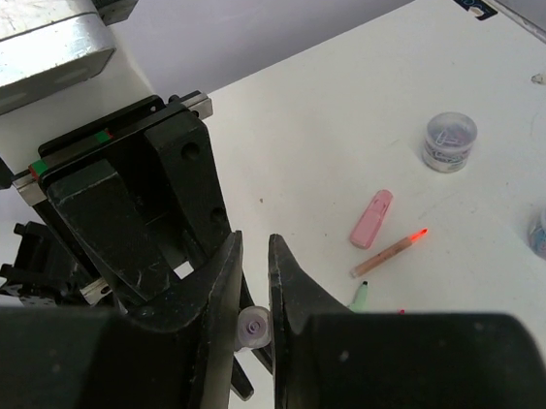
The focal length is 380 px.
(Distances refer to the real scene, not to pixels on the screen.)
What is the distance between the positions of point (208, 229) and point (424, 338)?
13.3 centimetres

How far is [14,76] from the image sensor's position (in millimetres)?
88

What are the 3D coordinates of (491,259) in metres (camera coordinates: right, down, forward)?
(0.249, 0.063, 0.431)

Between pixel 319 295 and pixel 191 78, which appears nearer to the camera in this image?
pixel 319 295

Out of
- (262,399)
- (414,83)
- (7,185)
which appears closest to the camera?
(7,185)

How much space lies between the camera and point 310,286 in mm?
93

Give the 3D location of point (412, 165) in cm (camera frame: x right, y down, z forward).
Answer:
(18.8, -5.3, 51.1)

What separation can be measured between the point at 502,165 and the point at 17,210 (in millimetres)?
724

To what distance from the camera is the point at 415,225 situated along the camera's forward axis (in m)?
0.47

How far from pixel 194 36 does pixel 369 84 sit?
296 millimetres

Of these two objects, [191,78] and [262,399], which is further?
[191,78]

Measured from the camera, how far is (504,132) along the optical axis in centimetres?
50.6

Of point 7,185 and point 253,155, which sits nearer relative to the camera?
point 7,185

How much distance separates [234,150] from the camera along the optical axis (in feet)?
1.93

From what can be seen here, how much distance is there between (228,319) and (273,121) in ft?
1.73

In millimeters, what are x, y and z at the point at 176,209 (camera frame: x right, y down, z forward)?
(-41, 2, 161)

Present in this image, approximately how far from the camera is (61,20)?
90 mm

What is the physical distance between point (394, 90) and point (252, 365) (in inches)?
17.33

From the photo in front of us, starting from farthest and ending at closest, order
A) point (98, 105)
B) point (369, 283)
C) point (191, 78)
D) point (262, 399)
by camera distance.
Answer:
1. point (191, 78)
2. point (369, 283)
3. point (262, 399)
4. point (98, 105)

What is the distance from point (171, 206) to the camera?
165mm

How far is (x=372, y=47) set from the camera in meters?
0.63

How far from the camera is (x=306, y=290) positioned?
9.0 centimetres

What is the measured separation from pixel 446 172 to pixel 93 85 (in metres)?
0.46
